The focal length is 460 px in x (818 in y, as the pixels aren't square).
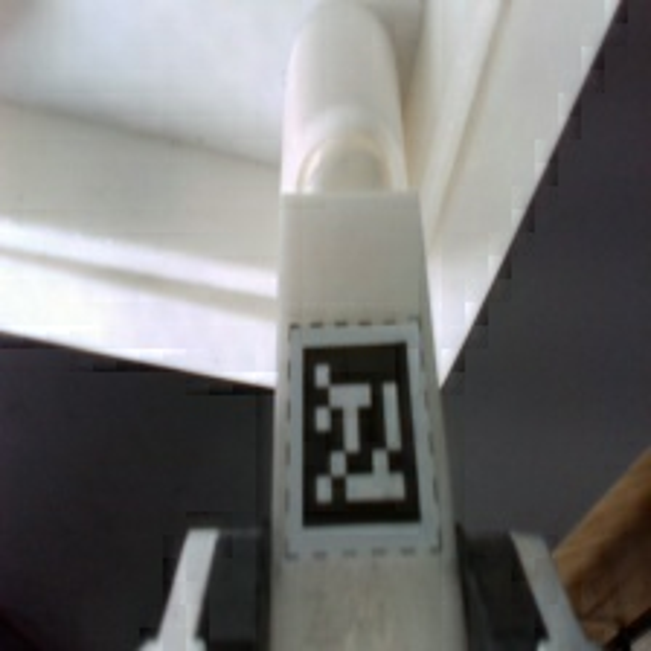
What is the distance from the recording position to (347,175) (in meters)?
0.094

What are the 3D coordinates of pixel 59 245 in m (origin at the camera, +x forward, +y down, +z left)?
(0.123, -0.011, 0.073)

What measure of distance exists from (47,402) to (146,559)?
3.93 inches

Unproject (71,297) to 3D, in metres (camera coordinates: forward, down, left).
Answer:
(0.132, -0.004, 0.074)

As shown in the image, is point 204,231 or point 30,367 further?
point 30,367

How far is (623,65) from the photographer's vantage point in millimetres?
138

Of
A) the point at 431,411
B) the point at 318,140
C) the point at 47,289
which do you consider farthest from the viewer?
the point at 47,289

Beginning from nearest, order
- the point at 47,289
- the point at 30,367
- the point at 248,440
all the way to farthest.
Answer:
the point at 47,289
the point at 30,367
the point at 248,440

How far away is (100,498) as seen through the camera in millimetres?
246

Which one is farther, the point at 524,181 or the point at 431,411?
the point at 524,181

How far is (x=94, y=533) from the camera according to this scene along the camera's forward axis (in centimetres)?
26.3

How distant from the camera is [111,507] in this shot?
0.250 m

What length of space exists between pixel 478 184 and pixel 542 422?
134 mm

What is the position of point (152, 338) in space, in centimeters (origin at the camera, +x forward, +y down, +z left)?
(14.1, 0.3, 5.4)

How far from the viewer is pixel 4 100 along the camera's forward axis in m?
0.132

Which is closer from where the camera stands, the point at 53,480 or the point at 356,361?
the point at 356,361

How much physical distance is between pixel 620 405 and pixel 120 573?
0.288 m

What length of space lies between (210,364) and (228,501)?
0.380ft

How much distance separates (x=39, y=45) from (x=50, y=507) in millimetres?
171

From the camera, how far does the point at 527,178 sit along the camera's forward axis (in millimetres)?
118

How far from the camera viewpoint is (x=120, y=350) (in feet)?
0.468

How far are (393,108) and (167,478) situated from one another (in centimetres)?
17.3

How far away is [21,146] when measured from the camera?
0.419 feet
